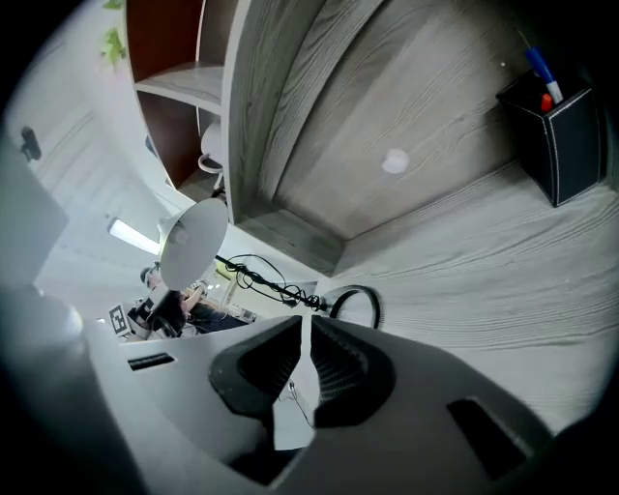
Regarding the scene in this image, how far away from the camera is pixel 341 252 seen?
18.80 inches

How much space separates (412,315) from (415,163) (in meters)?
0.25

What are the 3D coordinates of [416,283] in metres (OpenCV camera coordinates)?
(0.171, 0.059, 0.202)

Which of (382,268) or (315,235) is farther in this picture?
(315,235)

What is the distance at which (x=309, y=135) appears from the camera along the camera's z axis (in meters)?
0.23

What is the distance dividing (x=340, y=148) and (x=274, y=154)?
0.13 metres

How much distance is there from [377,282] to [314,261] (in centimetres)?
21.1

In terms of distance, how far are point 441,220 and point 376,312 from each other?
0.660ft

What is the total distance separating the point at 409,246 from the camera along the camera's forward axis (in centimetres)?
24.9

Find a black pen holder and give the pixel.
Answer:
[555, 145]

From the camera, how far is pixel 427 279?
0.611 ft

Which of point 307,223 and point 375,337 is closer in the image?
point 375,337

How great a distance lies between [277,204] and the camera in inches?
17.13

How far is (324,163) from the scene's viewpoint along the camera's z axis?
0.27 m

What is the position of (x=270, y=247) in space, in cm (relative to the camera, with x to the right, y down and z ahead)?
(-11.4, 0.0, 41.1)

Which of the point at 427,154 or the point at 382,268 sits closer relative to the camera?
the point at 427,154

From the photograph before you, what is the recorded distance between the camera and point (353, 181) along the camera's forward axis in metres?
0.28

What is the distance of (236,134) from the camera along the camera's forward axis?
5.64 inches
